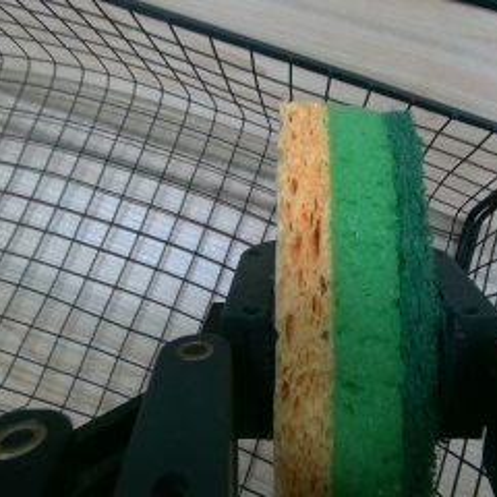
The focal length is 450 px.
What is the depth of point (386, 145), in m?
0.081
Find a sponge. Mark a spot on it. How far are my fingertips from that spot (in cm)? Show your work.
Where the fingertips would meet: pixel (339, 274), depth ≈ 11.2 cm
Sponge: pixel (355, 284), depth ≈ 7.2 cm
Forward = object depth - fingertip depth = 7.2 - 11.2 = -4.0 cm
Right of the fingertips ≈ -0.1 cm
Down from the fingertips ≈ -0.1 cm
Straight-line distance = √(forward² + right² + down²) = √((-4.0)² + (-0.1)² + (-0.1)²) = 4.0 cm
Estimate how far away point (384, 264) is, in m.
0.073
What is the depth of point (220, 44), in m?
0.219
